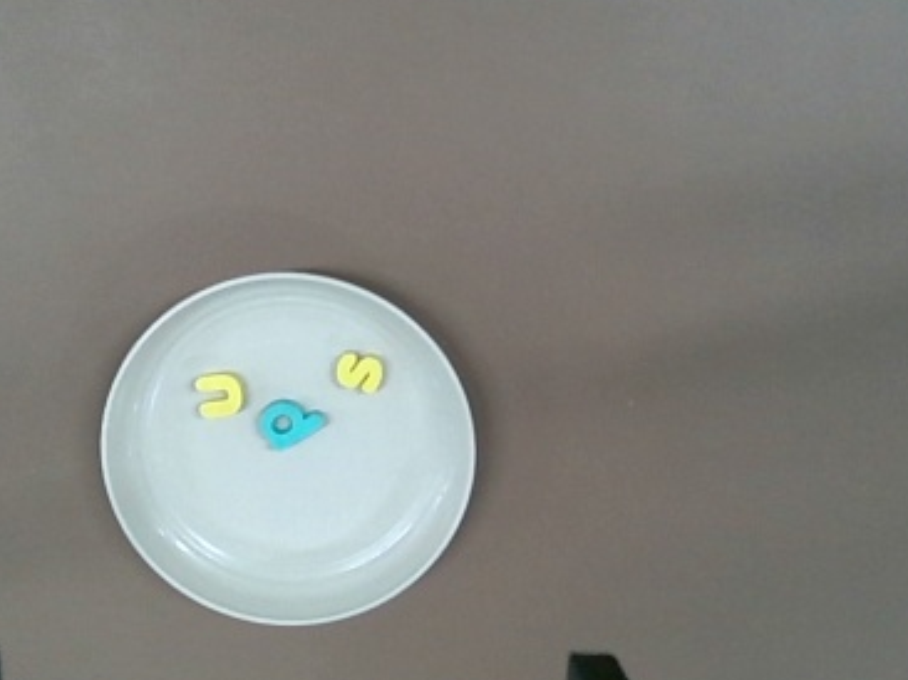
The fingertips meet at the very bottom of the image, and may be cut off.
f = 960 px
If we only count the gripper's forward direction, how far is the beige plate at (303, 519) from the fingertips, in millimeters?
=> The forward distance from the fingertips along the gripper's pointing direction to the beige plate at (303, 519) is 365 mm.
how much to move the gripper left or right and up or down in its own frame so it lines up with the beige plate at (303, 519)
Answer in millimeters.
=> The alignment correction needed for the beige plate at (303, 519) in the gripper's own frame is 15 mm left and 92 mm down.
